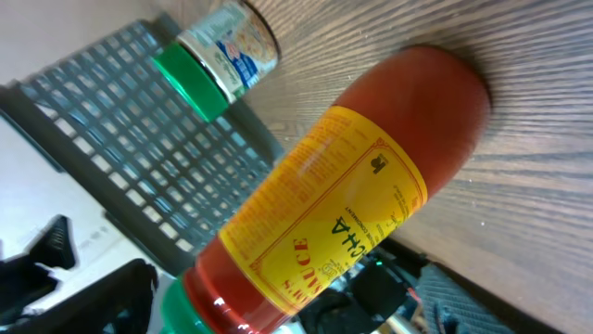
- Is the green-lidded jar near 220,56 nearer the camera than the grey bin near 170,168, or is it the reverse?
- The green-lidded jar
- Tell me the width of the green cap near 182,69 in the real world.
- 2.5 cm
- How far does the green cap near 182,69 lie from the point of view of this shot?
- 21.9 cm
